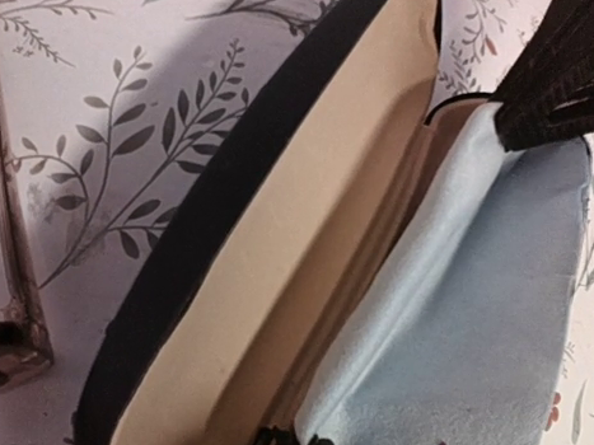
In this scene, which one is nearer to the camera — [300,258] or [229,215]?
[229,215]

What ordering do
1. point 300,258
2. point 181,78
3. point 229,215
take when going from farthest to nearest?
point 181,78
point 300,258
point 229,215

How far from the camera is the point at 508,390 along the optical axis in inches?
3.33

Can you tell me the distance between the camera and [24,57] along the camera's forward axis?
0.101 metres

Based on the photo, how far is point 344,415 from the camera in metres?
0.093

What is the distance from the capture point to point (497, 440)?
7.9 cm

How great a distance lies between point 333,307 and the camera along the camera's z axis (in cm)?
10.6

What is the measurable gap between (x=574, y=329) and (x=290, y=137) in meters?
0.175

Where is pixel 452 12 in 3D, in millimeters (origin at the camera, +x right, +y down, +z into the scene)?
(75, -103, 186)

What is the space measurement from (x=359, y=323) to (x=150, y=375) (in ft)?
0.157

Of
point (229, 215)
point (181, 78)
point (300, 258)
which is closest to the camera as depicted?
point (229, 215)

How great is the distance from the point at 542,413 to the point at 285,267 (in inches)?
2.64

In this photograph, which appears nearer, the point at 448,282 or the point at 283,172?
the point at 283,172

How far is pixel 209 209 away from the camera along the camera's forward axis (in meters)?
0.081

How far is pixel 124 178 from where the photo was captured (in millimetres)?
107

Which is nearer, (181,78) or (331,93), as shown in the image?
(331,93)

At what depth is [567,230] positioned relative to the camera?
0.103 m

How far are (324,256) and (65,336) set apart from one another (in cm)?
6.7

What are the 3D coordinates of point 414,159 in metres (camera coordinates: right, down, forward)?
(0.036, -0.019, 0.128)

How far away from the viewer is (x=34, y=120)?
10.0 centimetres

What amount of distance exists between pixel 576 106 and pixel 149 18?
5.37 inches

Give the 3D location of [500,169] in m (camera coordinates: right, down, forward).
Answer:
(0.062, -0.017, 0.123)

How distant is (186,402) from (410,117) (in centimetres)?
10.0
